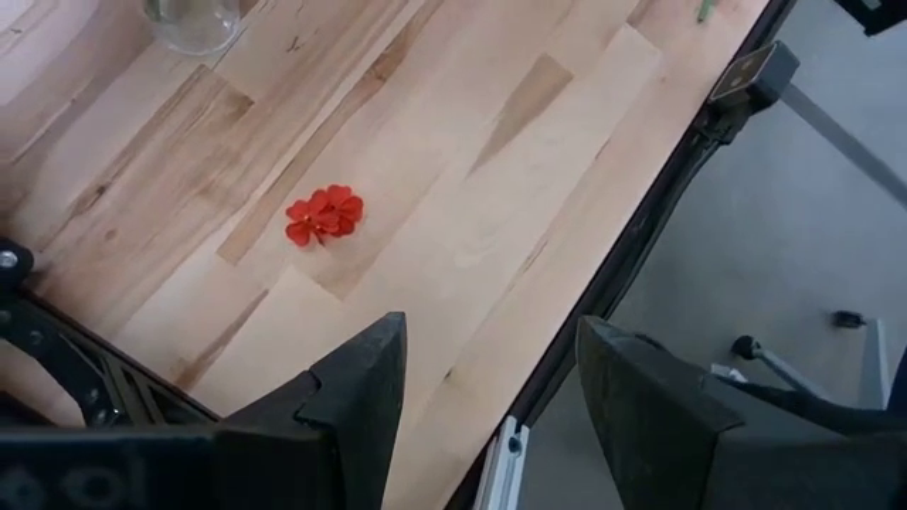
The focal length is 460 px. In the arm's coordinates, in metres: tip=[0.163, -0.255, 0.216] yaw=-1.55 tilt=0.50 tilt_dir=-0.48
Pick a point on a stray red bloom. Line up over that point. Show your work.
Stray red bloom: pixel (329, 214)
Going straight down, the gripper lands at: (392, 312)
Offset right in the image: about -0.044 m
Offset up in the image: about 0.066 m
Image right, in the arm's axes = (cos(yaw), sin(yaw)) = (cos(-1.55), sin(-1.55)) = (0.021, -1.000)
Image up, in the arm's axes = (-sin(yaw), cos(yaw)) = (1.000, 0.021)
Move = offset right * image right + offset up * image up = -0.044 * (0.021, -1.000) + 0.066 * (1.000, 0.021) = (0.065, 0.045) m
New position = tip + move = (0.163, -0.255) + (0.065, 0.045) = (0.228, -0.210) m
Length of the move = sqrt(0.065^2 + 0.045^2) = 0.079 m
Lined up before moving (within 0.02 m)? 0.079 >= 0.02, so no
